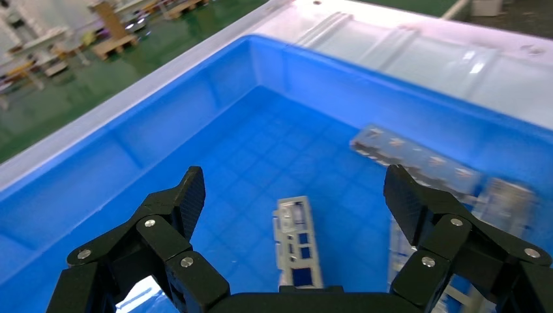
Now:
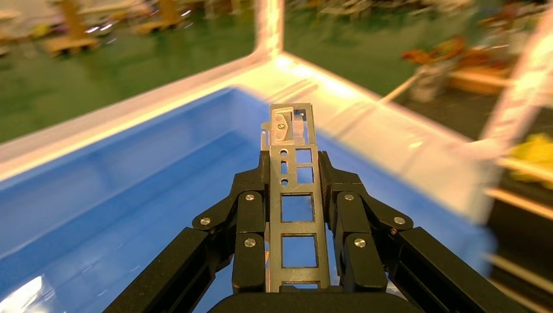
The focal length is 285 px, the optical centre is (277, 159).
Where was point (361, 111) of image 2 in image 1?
[407, 36]
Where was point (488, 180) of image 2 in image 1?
out of view
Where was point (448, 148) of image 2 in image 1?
[530, 57]
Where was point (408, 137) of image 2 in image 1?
[471, 55]
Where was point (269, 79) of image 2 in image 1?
[293, 24]
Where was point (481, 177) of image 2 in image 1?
out of view
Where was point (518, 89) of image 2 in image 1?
out of view
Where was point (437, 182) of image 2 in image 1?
[518, 101]
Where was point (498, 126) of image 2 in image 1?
out of view
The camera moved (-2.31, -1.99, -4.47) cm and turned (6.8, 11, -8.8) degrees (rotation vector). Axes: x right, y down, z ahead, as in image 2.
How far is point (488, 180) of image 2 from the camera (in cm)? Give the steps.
In image 1: out of view, so can't triangulate
Depth ≈ 41.5 cm
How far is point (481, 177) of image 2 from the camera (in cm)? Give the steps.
In image 1: out of view, so can't triangulate
Depth ≈ 42.0 cm
